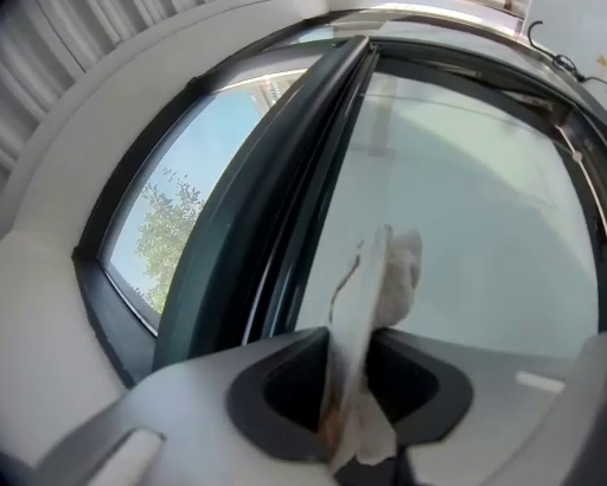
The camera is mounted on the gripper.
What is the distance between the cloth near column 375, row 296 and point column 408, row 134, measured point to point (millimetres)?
Roughly 357 millimetres

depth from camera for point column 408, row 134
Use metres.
Roughly 0.285 metres

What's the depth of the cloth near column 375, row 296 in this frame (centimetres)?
Roughly 9.2 centimetres

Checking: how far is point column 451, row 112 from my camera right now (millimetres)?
Roughly 291 millimetres

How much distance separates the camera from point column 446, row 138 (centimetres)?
Roughly 26.5 centimetres

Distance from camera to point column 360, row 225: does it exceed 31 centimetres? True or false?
False

